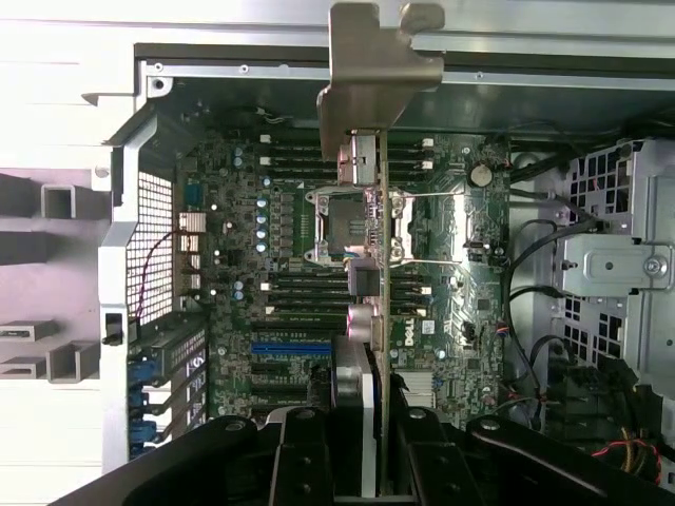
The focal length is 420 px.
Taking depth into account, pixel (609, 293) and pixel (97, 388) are 0.475 m apart.
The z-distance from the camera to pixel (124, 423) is 0.249 m.
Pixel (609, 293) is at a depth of 0.320 m.
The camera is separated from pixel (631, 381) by 0.314 m.
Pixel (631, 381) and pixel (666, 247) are 0.106 m apart.
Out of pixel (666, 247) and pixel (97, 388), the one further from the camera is pixel (97, 388).
